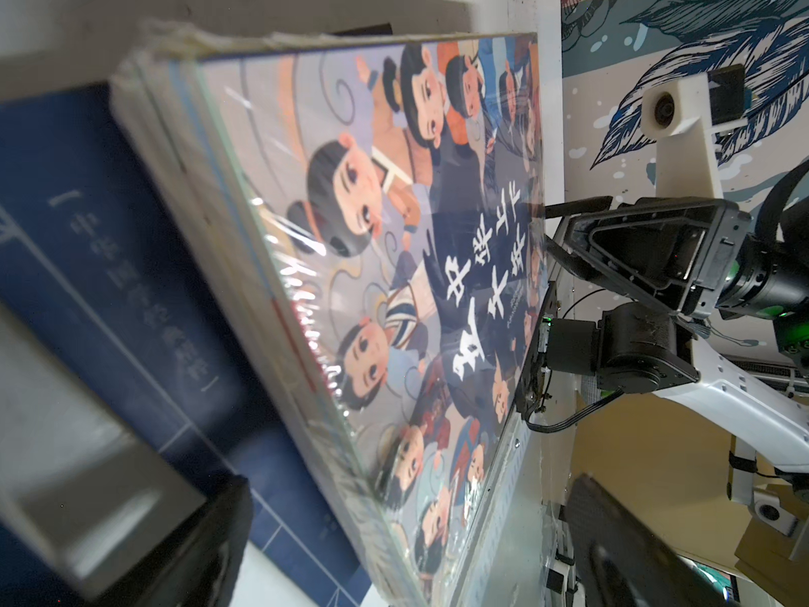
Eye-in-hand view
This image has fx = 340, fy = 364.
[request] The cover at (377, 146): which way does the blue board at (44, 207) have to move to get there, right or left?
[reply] right
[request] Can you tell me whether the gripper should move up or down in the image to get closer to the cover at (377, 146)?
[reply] up
